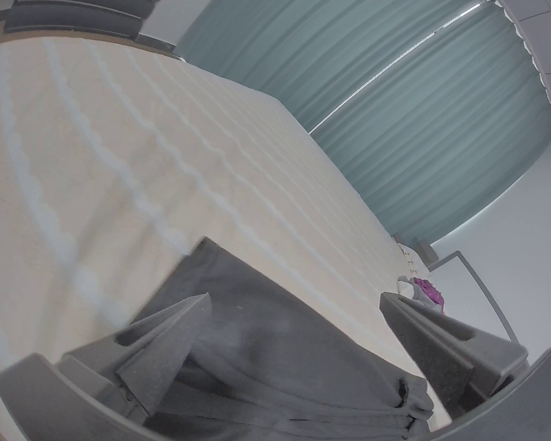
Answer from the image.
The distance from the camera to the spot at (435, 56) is 0.82m.
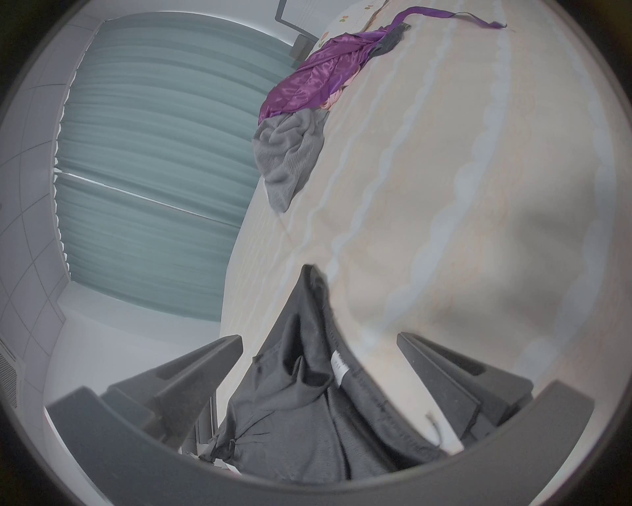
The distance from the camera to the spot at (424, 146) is 0.10m.
